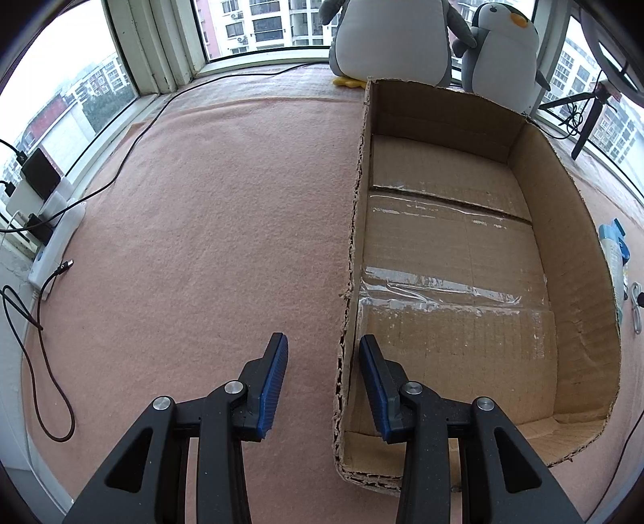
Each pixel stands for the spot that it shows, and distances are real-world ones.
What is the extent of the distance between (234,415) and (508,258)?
0.645 feet

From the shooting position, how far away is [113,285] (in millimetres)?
156

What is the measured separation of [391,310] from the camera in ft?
0.455

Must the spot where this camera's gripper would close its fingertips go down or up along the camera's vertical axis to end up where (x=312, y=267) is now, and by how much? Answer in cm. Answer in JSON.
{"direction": "up", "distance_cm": 4.0}

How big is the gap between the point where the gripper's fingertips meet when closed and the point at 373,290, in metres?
0.042

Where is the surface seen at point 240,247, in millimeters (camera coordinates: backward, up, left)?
(-165, 19, 57)

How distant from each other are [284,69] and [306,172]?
12.08 inches

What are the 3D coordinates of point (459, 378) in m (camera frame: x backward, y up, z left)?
(-0.117, -0.059, -0.077)

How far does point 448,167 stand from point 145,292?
27.2 cm

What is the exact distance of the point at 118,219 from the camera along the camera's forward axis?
186mm

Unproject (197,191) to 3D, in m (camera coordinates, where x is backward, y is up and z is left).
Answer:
(-0.191, 0.074, 0.111)

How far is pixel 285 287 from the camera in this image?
152 mm

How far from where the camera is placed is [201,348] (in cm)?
13.6

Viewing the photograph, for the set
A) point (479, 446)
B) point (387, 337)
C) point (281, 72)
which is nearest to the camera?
point (479, 446)

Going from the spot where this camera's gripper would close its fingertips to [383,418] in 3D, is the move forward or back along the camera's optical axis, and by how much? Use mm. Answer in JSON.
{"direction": "back", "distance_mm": 61}

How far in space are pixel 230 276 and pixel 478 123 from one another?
0.837ft

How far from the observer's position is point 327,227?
16.9 cm

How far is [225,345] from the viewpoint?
0.450 ft

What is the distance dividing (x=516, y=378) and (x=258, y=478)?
16.8 centimetres

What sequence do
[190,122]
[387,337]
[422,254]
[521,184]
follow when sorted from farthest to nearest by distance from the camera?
[190,122], [521,184], [422,254], [387,337]

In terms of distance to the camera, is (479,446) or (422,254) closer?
(479,446)

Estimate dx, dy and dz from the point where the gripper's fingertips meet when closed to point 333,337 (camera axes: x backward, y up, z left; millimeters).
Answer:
(-8, 0, -6)

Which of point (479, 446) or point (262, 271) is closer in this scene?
point (479, 446)

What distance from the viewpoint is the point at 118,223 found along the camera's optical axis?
18.4cm

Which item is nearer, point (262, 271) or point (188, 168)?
point (262, 271)

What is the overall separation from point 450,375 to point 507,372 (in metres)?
0.044

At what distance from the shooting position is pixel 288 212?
0.176 metres
